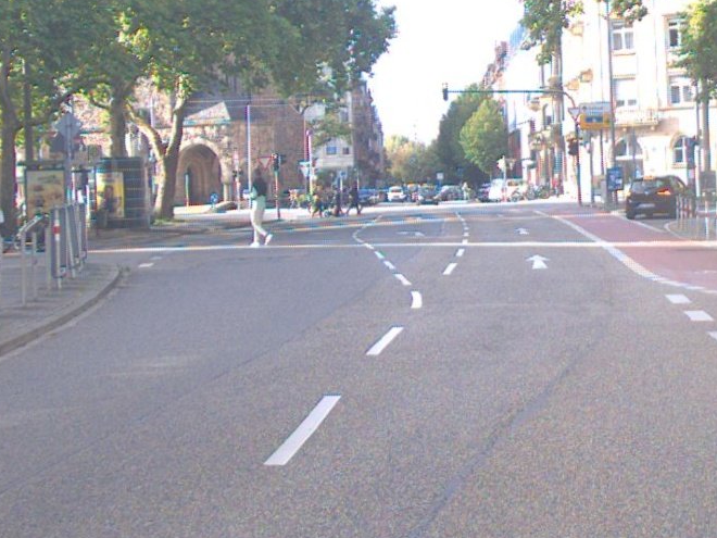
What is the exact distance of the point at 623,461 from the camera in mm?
9492

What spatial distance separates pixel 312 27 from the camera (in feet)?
237

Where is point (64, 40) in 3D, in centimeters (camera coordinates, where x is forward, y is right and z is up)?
(5451, -884, 663)

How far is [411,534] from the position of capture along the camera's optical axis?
7.67 m

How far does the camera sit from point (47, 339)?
62.8ft

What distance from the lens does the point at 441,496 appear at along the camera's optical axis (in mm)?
8603

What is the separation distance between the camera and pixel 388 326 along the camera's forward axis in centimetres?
1876

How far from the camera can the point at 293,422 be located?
11415 millimetres

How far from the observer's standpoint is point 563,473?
9130 millimetres

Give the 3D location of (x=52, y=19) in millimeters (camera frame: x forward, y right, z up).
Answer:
(56004, -9442, 7457)

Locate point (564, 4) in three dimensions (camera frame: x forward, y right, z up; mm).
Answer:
(47981, 5663, 6944)

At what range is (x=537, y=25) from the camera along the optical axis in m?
48.3
